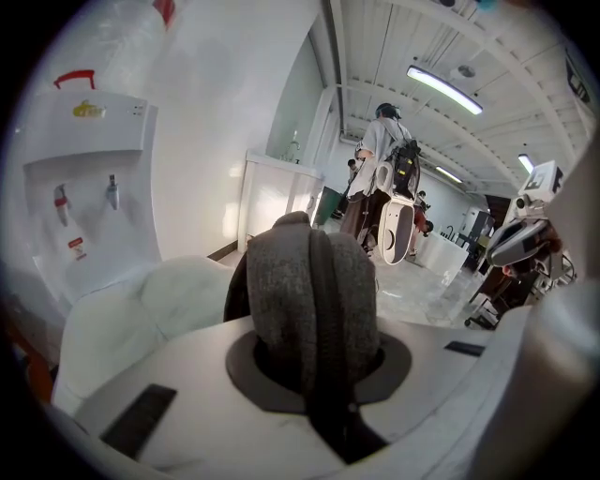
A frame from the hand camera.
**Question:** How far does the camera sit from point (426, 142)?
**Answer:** 2.87 meters.

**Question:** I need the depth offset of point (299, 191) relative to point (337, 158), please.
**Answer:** -3.49 meters.

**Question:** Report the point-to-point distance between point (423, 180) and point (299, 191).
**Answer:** 5.06 meters.

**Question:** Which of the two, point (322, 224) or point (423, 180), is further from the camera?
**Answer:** Point (423, 180).

